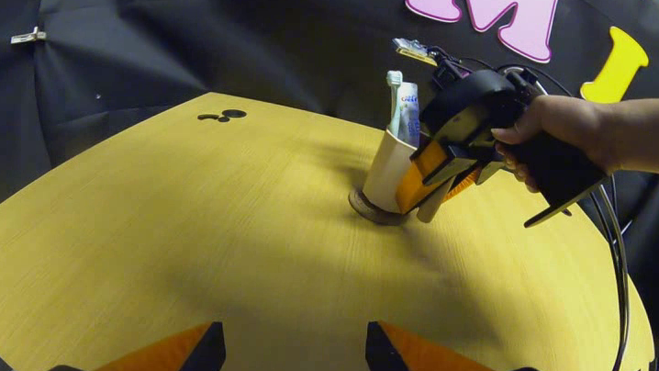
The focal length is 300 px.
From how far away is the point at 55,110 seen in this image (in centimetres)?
43.7

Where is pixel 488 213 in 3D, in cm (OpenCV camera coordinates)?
(26.6, 4.9, 43.7)

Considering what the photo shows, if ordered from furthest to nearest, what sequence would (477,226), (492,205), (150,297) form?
(492,205) > (477,226) > (150,297)

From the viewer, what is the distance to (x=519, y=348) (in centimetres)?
21.0

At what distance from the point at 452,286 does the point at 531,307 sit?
0.125 metres

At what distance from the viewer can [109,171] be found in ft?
1.030

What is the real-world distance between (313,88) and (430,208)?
434 millimetres

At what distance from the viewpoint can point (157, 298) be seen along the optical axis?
19.0cm

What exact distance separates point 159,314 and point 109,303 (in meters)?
0.046

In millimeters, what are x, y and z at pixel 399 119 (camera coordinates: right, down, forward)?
(82, -86, 326)

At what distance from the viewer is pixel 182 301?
19.6 centimetres

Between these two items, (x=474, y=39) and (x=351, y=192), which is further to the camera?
(x=474, y=39)

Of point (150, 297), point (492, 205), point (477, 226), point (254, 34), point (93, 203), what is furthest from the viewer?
point (254, 34)

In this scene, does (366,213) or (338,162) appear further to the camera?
(338,162)

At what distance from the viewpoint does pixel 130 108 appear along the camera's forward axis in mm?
571

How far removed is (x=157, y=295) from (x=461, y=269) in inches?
12.44

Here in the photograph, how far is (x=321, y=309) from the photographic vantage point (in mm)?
226

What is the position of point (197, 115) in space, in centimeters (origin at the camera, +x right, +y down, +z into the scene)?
(-25.5, -16.1, 52.3)

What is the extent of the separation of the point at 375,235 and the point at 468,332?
0.163 meters

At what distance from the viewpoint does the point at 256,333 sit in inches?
7.48

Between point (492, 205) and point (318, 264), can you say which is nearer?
point (318, 264)

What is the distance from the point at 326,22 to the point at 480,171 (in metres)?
0.454

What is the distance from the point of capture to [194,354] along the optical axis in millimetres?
98
